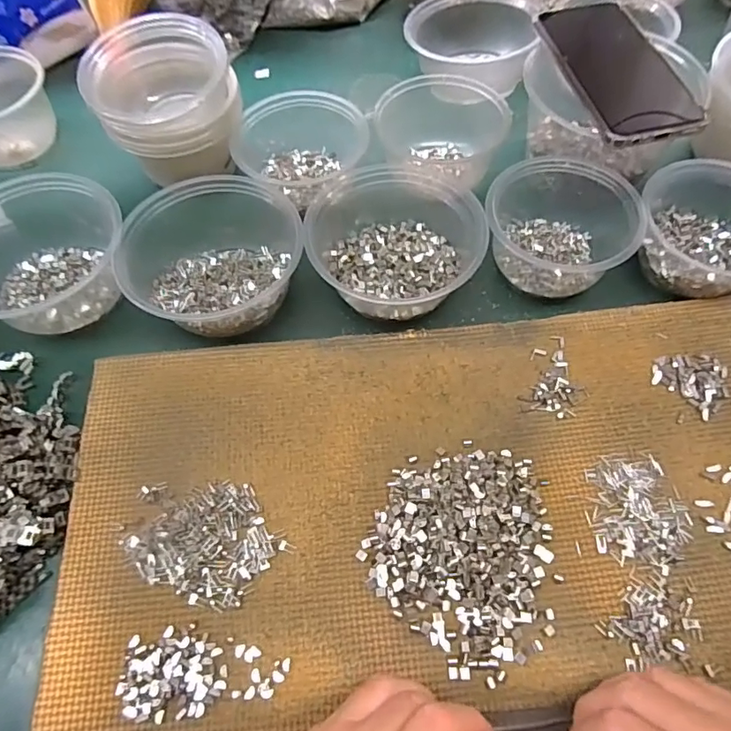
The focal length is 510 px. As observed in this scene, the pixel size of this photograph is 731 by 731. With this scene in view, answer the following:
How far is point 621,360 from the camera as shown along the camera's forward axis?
0.38 m

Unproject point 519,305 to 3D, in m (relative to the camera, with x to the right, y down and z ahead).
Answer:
(0.126, -0.047, 0.420)

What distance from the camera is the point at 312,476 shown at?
34.4 centimetres

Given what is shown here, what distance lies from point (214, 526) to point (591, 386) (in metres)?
0.28

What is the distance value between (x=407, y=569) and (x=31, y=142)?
0.52 m

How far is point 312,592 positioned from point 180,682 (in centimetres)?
8.5

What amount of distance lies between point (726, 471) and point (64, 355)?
490 millimetres

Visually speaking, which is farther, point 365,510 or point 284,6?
point 284,6

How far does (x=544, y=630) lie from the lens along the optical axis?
289 millimetres

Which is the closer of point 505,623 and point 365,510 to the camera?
point 505,623

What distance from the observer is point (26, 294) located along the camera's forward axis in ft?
1.39

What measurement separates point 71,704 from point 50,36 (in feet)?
2.10

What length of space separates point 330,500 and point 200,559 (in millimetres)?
87

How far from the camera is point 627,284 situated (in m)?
0.43

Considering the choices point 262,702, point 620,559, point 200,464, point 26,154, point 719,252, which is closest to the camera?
point 262,702

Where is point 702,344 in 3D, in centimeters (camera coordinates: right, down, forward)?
(25.4, -1.4, 38.5)

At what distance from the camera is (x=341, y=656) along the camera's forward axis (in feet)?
0.94

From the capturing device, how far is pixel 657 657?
0.28 m

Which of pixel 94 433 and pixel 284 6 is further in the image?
pixel 284 6

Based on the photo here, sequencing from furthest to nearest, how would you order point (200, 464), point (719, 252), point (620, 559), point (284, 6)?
point (284, 6) > point (719, 252) > point (200, 464) > point (620, 559)

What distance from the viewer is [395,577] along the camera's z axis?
304mm

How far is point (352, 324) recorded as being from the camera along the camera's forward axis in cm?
41.6

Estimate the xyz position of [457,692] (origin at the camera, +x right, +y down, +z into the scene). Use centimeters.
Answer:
(5.1, 18.2, 27.3)
